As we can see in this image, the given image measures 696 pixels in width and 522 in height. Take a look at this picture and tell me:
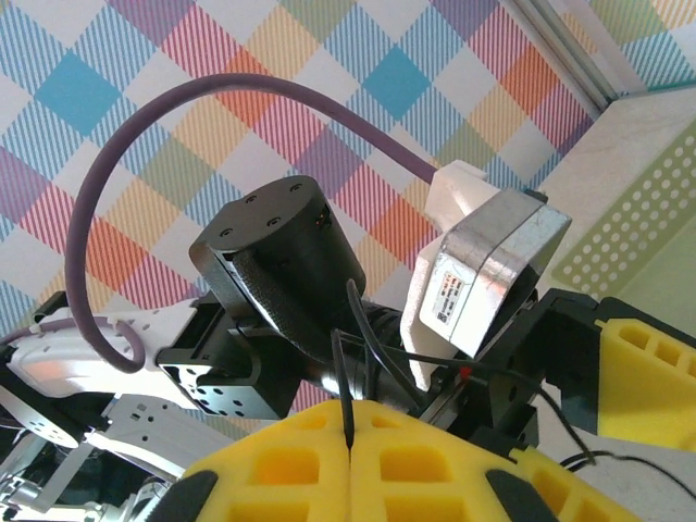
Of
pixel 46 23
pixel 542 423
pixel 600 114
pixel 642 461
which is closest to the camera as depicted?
pixel 642 461

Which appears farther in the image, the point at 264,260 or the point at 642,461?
the point at 642,461

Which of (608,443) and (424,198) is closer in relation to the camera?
(608,443)

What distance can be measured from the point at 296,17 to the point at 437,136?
0.979ft

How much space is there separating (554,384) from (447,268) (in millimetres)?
103

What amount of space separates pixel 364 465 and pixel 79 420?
411 mm

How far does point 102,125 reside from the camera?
2.113 feet

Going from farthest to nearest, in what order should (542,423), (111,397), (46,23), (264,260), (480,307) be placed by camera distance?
(46,23) > (542,423) > (111,397) > (264,260) > (480,307)

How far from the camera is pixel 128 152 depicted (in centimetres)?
66.0

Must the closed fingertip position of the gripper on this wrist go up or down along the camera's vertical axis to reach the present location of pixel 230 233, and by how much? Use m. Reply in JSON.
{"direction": "up", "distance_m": 0.048}

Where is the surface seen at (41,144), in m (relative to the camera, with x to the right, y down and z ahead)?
(-0.452, -0.178, 0.635)

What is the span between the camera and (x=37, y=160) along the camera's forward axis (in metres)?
0.639

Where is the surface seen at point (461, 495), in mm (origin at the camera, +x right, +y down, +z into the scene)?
(16, 32, 58)

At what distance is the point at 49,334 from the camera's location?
33.8 cm

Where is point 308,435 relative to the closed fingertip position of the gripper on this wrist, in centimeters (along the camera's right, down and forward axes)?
(-0.8, -0.5, -1.8)

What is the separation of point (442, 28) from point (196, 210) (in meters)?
0.504

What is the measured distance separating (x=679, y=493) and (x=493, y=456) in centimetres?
36.5

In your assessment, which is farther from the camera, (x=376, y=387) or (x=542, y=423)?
(x=542, y=423)

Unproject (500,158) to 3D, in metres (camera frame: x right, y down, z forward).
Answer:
(0.287, -0.190, 0.775)

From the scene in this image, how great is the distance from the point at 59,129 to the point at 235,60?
0.931ft

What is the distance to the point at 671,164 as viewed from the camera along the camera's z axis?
0.436 meters

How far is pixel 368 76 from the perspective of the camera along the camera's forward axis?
0.698 m

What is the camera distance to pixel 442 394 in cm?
16.1

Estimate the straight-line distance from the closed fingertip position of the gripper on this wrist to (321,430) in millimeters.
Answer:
18

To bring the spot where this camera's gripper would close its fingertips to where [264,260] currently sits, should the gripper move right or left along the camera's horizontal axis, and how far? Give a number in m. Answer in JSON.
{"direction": "left", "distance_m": 0.034}

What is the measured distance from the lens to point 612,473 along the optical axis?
35.7cm

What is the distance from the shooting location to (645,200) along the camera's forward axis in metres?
0.442
